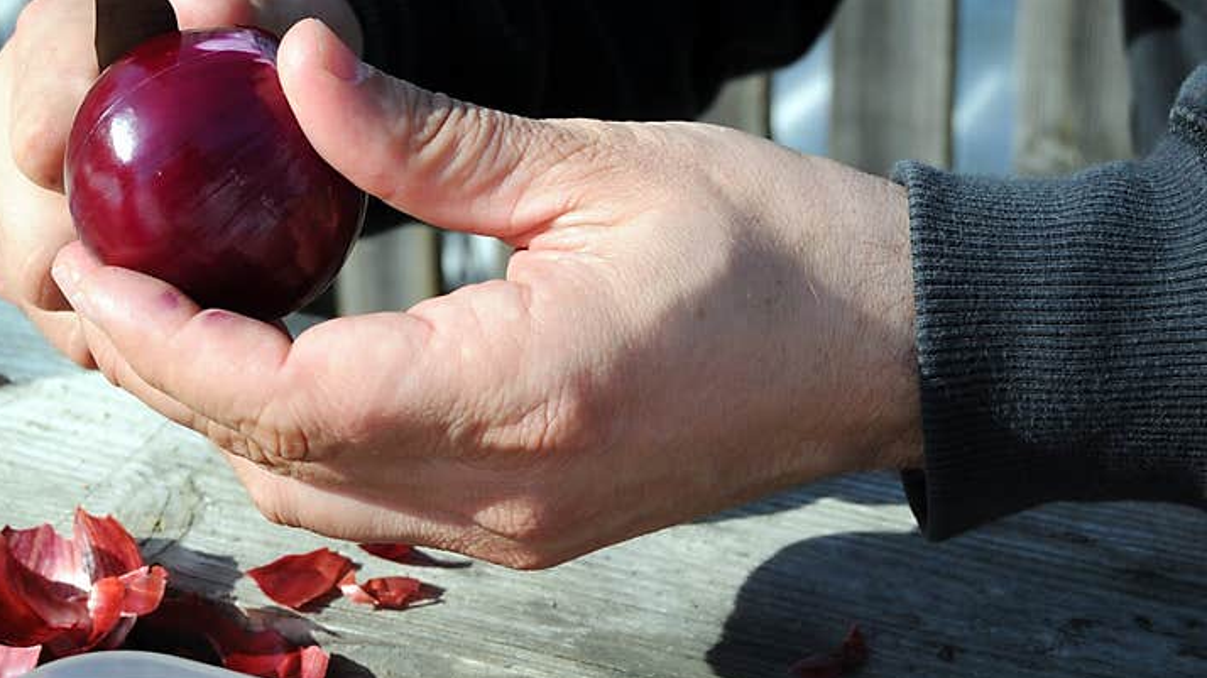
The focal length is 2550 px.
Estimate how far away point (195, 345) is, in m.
0.515
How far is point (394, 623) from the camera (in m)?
0.573
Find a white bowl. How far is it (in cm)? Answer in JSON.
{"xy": [134, 673], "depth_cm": 52.5}
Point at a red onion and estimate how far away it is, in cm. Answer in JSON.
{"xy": [208, 174], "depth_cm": 52.0}
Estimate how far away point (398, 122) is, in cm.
52.1
